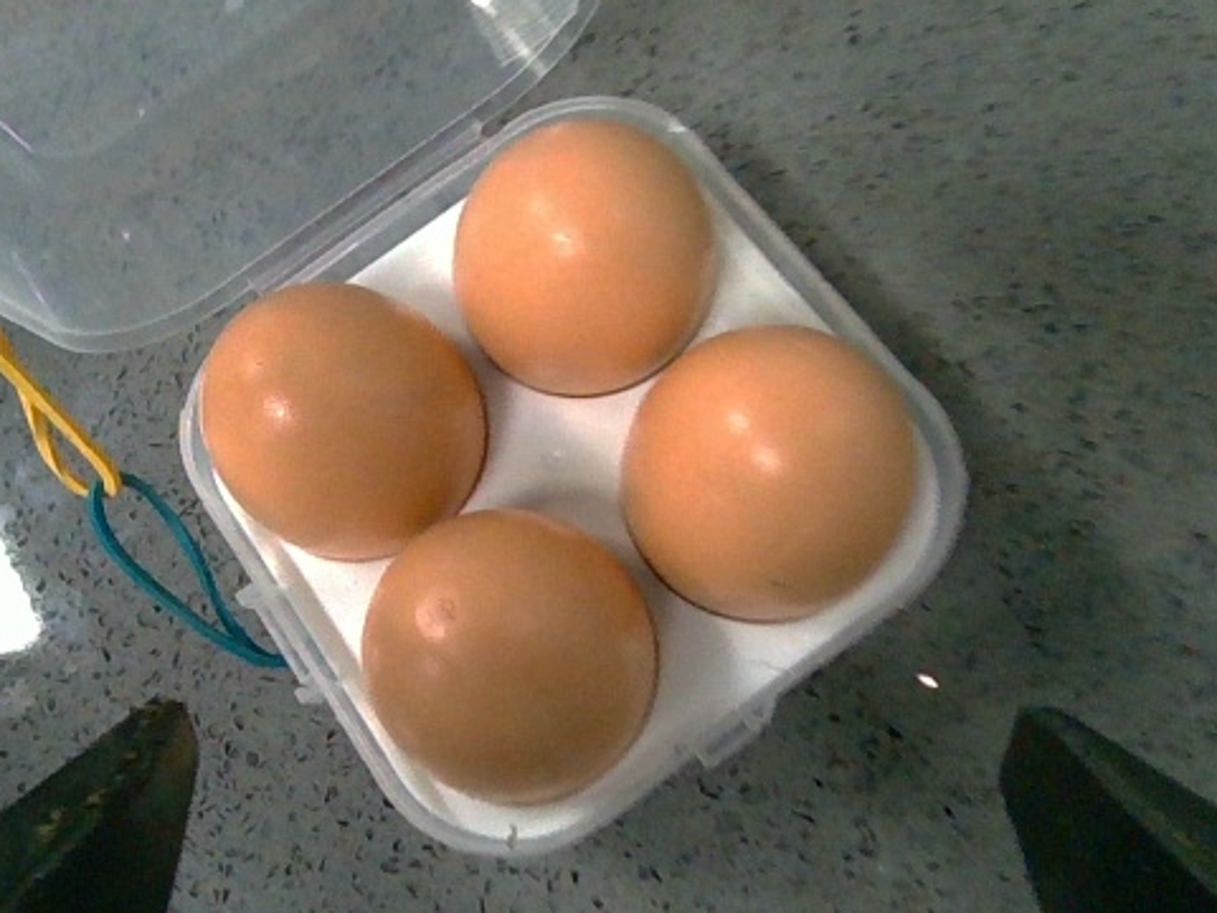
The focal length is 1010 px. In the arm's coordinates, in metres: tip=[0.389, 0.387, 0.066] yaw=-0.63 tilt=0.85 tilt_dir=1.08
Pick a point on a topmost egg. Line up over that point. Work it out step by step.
Topmost egg: at (584, 254)
Spot straight below the gripper: (597, 760)
Offset right in the image ≈ 0.001 m
Offset up in the image ≈ 0.069 m
Image right, in the arm's axes = (cos(yaw), sin(yaw)) = (cos(-0.63), sin(-0.63)) = (0.808, -0.589)
Image up, in the arm's axes = (-sin(yaw), cos(yaw)) = (0.589, 0.808)
Move = offset right * image right + offset up * image up = 0.001 * (0.808, -0.589) + 0.069 * (0.589, 0.808) = (0.041, 0.055) m
Target = tip + move = (0.389, 0.387) + (0.041, 0.055) = (0.430, 0.442) m
Distance to move = sqrt(0.041^2 + 0.055^2) = 0.069 m
Lined up to begin with (within 0.02 m)? 0.069 >= 0.02, so no
